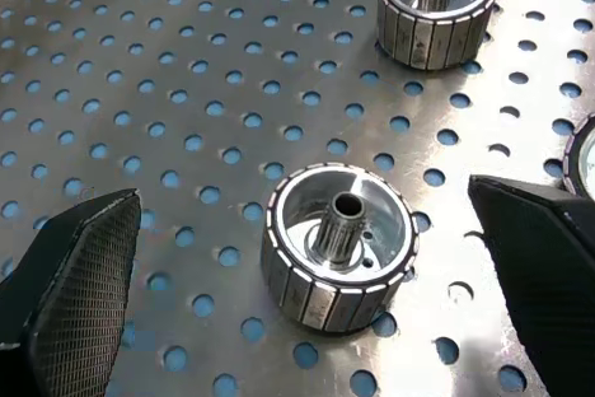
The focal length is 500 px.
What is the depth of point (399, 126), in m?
0.167
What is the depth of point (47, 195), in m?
0.170
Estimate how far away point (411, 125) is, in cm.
16.5
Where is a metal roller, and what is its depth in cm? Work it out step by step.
Position in the image: (341, 247)
Edges: (326, 331), (352, 166)
Size in the image = √((352 - 326)² + (331 - 166)²) = 167 px
Physical size ≈ 4.2 cm
Distance = focal length × physical size / size in the image = 500 × 4.2 / 167 = 12.6 cm
